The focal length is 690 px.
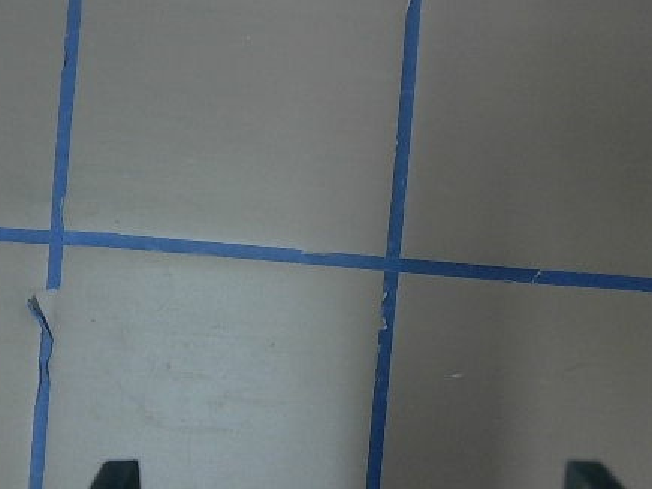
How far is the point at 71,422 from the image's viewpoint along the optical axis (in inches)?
19.37

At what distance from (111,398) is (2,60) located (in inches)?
10.05

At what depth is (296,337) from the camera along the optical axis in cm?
49.0

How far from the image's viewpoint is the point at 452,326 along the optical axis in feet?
1.606

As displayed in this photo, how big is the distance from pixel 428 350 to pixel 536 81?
202 mm

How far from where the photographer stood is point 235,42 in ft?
1.588

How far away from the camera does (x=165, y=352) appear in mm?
490

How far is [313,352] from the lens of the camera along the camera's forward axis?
0.490 m

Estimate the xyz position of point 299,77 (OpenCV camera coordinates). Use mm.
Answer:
(-19, -118, 485)

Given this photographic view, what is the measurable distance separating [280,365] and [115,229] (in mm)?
152

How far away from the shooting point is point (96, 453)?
49.3 cm

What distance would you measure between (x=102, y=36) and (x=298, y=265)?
0.215 m

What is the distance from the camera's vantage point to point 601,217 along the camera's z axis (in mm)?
488

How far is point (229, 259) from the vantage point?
48.8 cm

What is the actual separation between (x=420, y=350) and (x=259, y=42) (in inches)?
9.64

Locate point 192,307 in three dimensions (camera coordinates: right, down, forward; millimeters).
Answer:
(-95, 45, 489)

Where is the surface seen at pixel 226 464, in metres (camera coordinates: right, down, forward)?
(-0.071, 0.156, 0.493)

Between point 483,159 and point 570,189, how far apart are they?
0.063 metres
